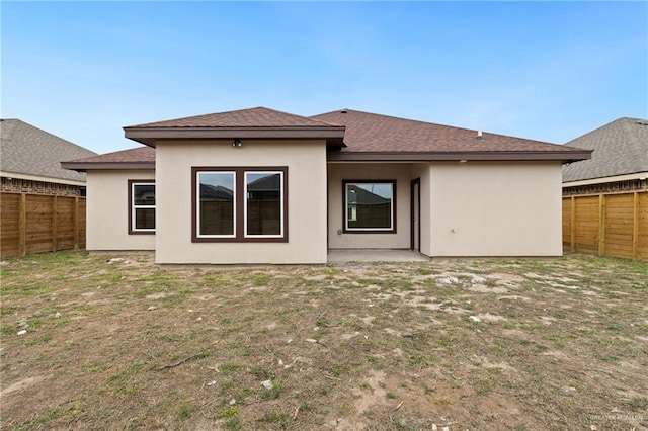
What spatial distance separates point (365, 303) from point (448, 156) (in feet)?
16.8

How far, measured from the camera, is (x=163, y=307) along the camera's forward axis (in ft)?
14.6

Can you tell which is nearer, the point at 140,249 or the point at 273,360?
the point at 273,360

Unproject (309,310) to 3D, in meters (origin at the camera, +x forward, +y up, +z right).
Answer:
(4.30, -1.32, -0.20)

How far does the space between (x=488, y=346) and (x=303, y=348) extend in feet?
6.19

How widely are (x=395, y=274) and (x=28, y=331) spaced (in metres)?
5.70

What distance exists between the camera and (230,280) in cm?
602

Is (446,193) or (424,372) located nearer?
(424,372)

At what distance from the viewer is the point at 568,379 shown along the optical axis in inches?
99.0

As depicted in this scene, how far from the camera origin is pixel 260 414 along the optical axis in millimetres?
2109

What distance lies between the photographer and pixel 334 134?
6855mm

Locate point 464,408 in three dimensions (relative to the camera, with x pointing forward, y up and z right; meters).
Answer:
(2.17, -1.36, 0.99)

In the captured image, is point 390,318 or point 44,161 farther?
point 44,161

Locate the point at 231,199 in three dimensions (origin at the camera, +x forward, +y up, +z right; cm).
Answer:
(719, 37, -216)

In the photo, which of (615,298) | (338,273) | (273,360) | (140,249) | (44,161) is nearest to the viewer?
(273,360)

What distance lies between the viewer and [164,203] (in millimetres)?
7141

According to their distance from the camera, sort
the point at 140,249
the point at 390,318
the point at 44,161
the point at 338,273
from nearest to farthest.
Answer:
1. the point at 390,318
2. the point at 338,273
3. the point at 140,249
4. the point at 44,161

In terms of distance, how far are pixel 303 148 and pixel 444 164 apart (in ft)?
12.7

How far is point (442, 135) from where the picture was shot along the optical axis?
9.60 metres

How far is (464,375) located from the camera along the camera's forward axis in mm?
2598

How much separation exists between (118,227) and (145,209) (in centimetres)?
99

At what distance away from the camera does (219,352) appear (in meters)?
3.03

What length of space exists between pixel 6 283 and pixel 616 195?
47.5 ft
